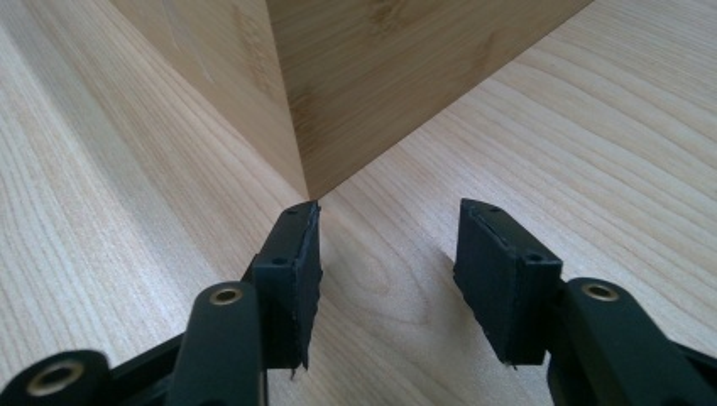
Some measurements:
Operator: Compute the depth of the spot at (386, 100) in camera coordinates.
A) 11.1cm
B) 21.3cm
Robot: A
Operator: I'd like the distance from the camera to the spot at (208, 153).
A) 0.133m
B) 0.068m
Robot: A
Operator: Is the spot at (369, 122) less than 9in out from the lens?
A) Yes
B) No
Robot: A
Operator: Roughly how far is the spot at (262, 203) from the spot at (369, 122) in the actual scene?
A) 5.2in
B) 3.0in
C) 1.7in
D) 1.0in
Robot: C
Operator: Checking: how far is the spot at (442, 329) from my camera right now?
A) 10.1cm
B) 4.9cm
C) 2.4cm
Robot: A
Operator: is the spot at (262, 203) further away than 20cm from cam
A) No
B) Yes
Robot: A
